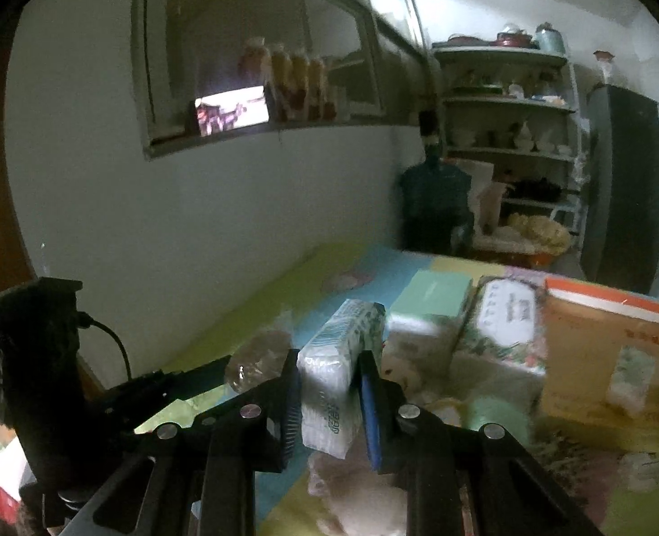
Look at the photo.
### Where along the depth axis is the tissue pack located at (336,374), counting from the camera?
about 9.5 cm

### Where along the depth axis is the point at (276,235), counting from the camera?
about 50.4 cm

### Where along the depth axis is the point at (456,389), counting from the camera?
about 21.2 cm

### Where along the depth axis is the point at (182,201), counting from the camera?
about 33.9 cm

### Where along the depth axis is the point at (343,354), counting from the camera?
about 9.8 cm

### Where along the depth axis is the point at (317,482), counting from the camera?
about 15.1 cm

